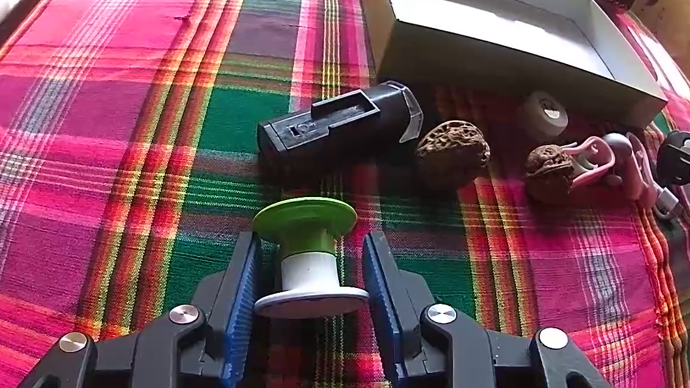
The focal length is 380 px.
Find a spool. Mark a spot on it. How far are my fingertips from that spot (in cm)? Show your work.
Where the fingertips would meet: pixel (309, 244), depth ≈ 13.1 cm
Spool: pixel (305, 226), depth ≈ 11.3 cm
Forward = object depth − fingertip depth = 11.3 − 13.1 = -1.8 cm
Right of the fingertips ≈ -0.1 cm
Down from the fingertips ≈ -1.0 cm
Total distance = √(forward² + right² + down²) = √((-1.8)² + (-0.1)² + (-1.0)²) = 2.1 cm
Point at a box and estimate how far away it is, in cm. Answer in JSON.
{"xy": [450, 14], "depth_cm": 25.0}
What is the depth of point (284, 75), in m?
0.187
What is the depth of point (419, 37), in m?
0.171
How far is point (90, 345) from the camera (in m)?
0.064
